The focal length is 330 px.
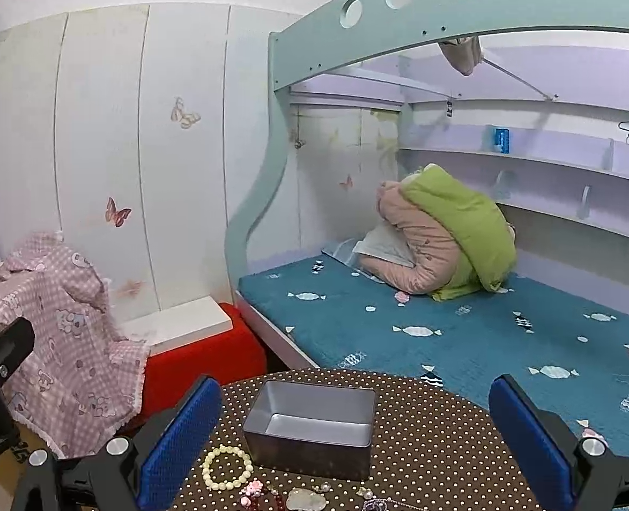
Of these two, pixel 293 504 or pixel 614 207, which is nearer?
pixel 293 504

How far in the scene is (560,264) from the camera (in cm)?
127.9

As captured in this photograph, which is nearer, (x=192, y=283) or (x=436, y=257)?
(x=436, y=257)

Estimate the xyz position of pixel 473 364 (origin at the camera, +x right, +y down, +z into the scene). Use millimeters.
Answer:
(483, 332, 892)

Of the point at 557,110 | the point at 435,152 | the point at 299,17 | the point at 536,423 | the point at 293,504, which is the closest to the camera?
the point at 536,423

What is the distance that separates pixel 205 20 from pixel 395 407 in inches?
65.72

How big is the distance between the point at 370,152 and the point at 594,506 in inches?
78.54

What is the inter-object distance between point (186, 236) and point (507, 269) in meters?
1.451

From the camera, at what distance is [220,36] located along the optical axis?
4.168 feet

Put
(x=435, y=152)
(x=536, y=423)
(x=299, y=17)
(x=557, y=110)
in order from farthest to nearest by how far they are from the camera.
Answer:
(x=435, y=152) > (x=299, y=17) > (x=557, y=110) > (x=536, y=423)

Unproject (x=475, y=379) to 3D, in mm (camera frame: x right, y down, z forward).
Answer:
(461, 355, 825)

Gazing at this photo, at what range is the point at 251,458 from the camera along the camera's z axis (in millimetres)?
349

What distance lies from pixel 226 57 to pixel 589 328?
196.9cm

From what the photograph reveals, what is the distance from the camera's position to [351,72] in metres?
1.221

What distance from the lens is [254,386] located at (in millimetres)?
487

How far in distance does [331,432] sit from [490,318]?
3.282ft

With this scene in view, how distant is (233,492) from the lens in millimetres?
300

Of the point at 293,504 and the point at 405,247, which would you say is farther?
the point at 405,247

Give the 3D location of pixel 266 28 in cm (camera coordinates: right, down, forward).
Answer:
(-27.6, -114.0, 136.9)

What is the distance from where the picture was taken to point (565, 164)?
108.5 cm

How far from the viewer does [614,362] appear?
731 millimetres

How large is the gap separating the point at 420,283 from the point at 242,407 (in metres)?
1.040

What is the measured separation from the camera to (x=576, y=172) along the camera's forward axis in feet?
3.616
